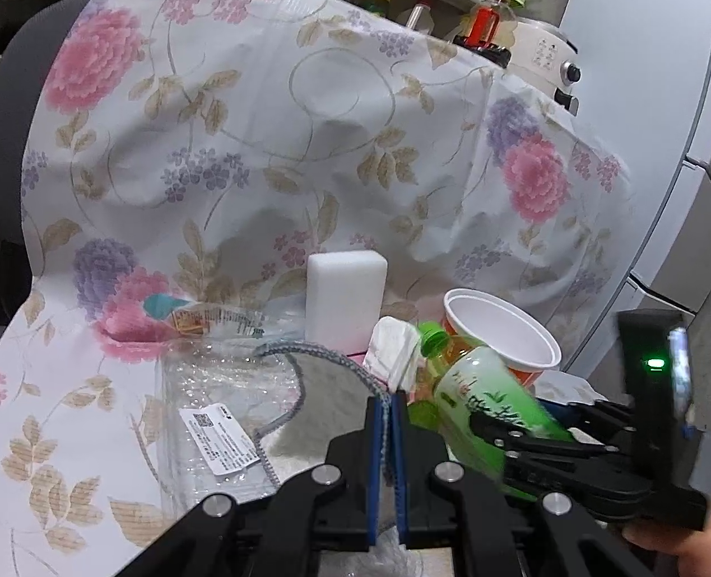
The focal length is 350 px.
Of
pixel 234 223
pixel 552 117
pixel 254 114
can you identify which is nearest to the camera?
pixel 254 114

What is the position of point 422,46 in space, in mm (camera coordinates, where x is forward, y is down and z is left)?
(285, -250, -62)

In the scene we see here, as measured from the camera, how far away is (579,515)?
0.052m

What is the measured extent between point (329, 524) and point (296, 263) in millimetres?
270

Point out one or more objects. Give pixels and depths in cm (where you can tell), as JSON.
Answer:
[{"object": "bottle", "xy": [484, 394], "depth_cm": 23.1}, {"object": "fridge", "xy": [664, 115]}]

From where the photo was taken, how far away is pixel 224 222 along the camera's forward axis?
10.71 inches

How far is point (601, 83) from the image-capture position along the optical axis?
1.768 ft

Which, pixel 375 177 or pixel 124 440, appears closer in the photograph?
pixel 124 440

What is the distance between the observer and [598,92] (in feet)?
1.807

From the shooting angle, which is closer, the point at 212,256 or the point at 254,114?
the point at 254,114

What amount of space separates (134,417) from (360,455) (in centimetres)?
21.6

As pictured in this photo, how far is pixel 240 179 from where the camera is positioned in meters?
0.261

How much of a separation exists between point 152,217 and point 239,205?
0.080 m

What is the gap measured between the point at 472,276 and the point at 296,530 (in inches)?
14.50

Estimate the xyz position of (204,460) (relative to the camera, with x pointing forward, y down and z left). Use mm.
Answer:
(193, 111, 103)

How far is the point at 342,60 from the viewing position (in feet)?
0.833

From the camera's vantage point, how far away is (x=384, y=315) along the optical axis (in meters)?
0.387

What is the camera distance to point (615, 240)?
405 mm
